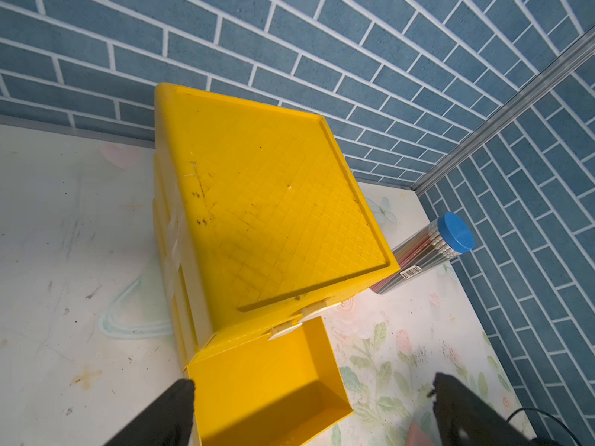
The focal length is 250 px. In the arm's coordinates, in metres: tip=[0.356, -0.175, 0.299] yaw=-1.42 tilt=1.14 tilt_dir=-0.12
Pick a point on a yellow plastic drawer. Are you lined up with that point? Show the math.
Yellow plastic drawer: at (273, 242)
Spot straight below the gripper: (195, 407)
Gap right in the image ≈ 0.001 m
Gap up in the image ≈ 0.097 m
Image right, in the arm's axes = (cos(yaw), sin(yaw)) = (cos(-1.42), sin(-1.42)) = (0.150, -0.989)
Image up, in the arm's axes = (-sin(yaw), cos(yaw)) = (0.989, 0.150)
Move = gap right * image right + gap up * image up = 0.001 * (0.150, -0.989) + 0.097 * (0.989, 0.150) = (0.096, 0.014) m
Target = tip + move = (0.356, -0.175) + (0.096, 0.014) = (0.452, -0.161) m
Distance to move = sqrt(0.096^2 + 0.014^2) = 0.097 m
Lined up (within 0.02 m)? 0.097 >= 0.02, so no
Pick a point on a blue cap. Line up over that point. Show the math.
Blue cap: at (454, 229)
Spot straight below the gripper: (195, 407)
Gap right in the image ≈ 0.301 m
Gap up in the image ≈ 0.223 m
Image right, in the arm's axes = (cos(yaw), sin(yaw)) = (cos(-1.42), sin(-1.42)) = (0.150, -0.989)
Image up, in the arm's axes = (-sin(yaw), cos(yaw)) = (0.989, 0.150)
Move = gap right * image right + gap up * image up = 0.301 * (0.150, -0.989) + 0.223 * (0.989, 0.150) = (0.266, -0.264) m
Target = tip + move = (0.356, -0.175) + (0.266, -0.264) = (0.622, -0.439) m
Distance to move = sqrt(0.266^2 + (-0.264)^2) = 0.375 m
Lined up to begin with (within 0.02 m)? 0.375 >= 0.02, so no
